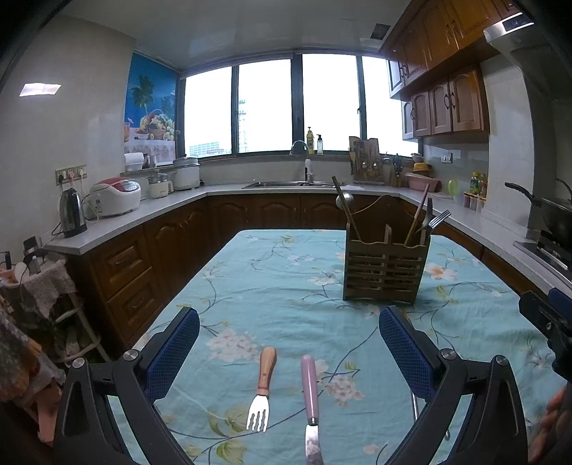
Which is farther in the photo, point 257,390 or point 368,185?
point 368,185

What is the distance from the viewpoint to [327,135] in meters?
2.009

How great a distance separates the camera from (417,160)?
72.98 inches

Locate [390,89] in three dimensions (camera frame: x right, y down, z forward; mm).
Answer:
(986, -1511, 1595)

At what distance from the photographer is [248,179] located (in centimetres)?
208.0

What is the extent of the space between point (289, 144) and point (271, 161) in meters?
0.288

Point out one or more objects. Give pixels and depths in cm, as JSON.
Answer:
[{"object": "worktop", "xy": [279, 286], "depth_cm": 44.1}, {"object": "fork", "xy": [262, 390], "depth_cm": 21.6}, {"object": "knife", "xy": [310, 397], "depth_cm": 20.7}, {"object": "holder", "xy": [384, 269], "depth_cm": 35.6}]

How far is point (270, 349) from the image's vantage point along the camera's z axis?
0.277 meters

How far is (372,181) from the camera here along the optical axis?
5.856 feet

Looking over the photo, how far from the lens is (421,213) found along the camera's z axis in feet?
1.174

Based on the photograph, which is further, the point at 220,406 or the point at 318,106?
the point at 318,106

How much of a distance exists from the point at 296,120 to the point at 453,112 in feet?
4.887

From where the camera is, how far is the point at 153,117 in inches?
62.70

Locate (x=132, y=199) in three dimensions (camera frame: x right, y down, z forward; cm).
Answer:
(-89.6, -25.6, 100.3)

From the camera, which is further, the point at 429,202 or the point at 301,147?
the point at 301,147

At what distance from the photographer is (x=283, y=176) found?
203.3 centimetres

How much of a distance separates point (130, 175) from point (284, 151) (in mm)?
1402

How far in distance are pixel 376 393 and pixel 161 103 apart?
2603mm
